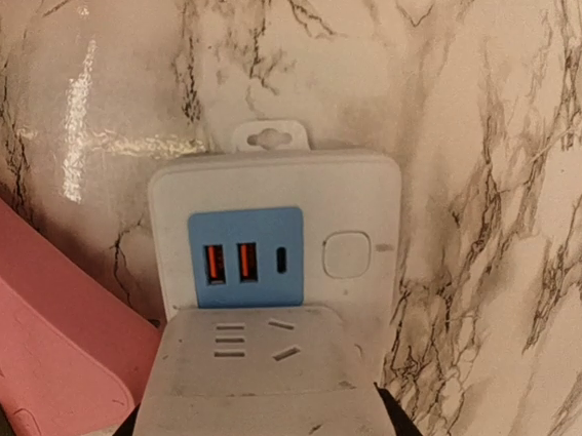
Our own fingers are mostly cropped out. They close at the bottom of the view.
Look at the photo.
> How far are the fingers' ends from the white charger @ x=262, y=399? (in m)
0.03 m
